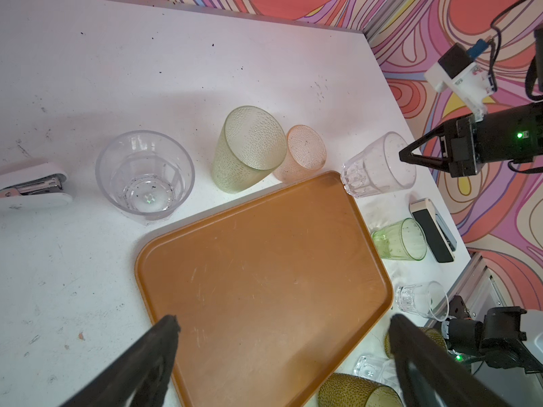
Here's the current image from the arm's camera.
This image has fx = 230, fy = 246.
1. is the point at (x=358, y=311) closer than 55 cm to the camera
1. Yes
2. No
1
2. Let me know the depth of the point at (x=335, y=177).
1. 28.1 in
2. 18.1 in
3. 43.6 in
2
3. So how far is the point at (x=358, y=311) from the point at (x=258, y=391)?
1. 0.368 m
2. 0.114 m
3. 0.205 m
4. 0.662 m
3
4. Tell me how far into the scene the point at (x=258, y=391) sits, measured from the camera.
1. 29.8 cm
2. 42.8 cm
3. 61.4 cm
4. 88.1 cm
1
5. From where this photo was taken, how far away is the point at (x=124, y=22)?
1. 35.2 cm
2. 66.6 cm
1
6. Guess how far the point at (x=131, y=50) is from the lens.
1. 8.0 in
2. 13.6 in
2
